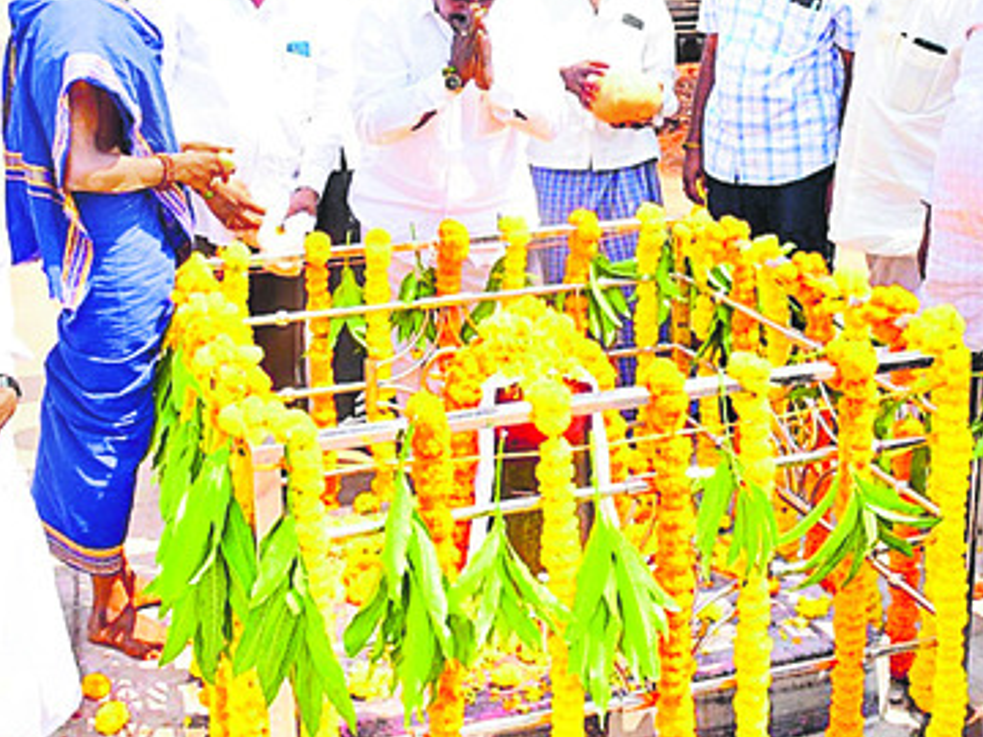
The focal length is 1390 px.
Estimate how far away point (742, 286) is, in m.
3.638
